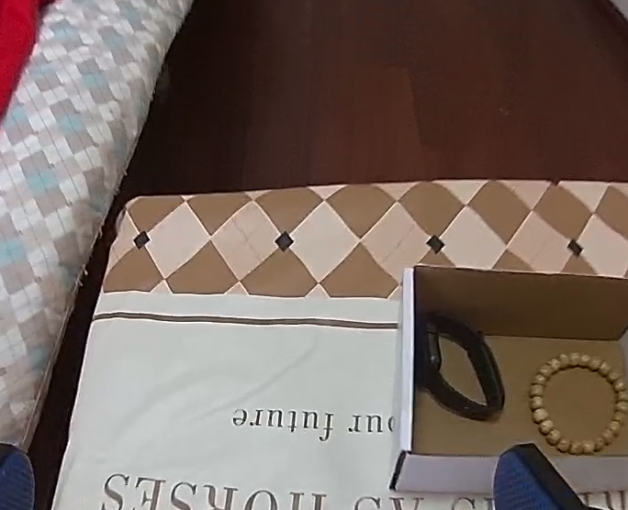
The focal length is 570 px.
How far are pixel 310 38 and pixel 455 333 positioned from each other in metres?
1.302

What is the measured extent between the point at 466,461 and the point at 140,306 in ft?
0.881

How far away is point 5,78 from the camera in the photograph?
567 millimetres

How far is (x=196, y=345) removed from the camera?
0.396 meters

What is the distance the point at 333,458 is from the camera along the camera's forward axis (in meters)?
0.339

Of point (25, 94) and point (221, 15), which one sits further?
point (221, 15)

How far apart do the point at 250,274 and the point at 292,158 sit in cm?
78.3

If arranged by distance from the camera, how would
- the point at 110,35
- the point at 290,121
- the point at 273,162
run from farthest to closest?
the point at 290,121 → the point at 273,162 → the point at 110,35

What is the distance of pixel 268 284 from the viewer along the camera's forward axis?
0.427 meters

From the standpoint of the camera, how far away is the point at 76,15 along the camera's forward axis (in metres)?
0.692

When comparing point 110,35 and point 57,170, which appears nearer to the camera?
point 57,170

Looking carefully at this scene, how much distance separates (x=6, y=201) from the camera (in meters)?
0.478

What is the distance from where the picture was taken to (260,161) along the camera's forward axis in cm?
118.6

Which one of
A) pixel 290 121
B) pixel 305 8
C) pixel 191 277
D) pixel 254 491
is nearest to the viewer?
pixel 254 491

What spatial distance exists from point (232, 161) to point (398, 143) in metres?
0.359

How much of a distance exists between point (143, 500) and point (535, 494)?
0.976ft

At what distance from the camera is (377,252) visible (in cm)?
44.1

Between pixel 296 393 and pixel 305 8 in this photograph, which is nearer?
pixel 296 393

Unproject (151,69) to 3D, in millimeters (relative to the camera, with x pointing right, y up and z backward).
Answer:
(-213, 251, -702)

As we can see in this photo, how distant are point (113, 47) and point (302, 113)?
65.3 cm

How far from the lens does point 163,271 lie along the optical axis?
1.441 ft

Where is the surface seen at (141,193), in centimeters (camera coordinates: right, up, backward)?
(-36.0, 13.3, -114.5)

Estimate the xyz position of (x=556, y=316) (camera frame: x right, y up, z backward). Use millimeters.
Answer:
(170, -41, -365)
